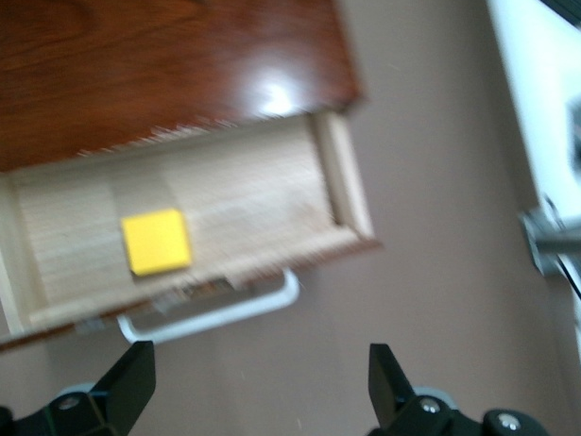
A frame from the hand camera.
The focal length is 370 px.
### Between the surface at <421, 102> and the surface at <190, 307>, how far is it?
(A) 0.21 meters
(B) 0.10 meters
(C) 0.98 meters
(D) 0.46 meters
(D)

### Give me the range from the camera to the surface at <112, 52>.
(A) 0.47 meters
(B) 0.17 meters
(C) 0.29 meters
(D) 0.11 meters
(C)

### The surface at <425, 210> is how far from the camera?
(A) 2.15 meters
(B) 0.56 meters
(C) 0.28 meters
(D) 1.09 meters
(B)

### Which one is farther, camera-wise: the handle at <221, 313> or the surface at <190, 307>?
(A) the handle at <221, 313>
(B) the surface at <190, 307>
(B)

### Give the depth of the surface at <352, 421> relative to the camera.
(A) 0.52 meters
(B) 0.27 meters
(A)

